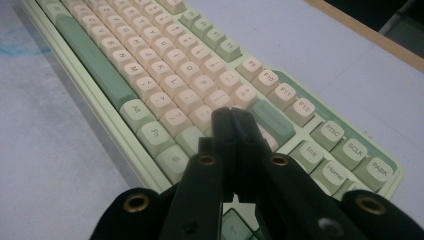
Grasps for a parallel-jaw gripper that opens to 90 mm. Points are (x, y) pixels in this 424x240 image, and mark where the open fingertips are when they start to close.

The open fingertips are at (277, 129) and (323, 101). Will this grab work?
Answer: Yes

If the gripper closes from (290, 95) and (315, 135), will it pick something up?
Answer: No

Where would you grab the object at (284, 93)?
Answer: [[288, 126], [314, 103]]

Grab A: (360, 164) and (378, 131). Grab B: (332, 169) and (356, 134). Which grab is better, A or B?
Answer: B

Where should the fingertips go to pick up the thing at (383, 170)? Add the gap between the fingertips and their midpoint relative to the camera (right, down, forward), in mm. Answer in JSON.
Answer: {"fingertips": [[337, 167], [361, 135]], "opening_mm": 42, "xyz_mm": [102, 23, 158]}

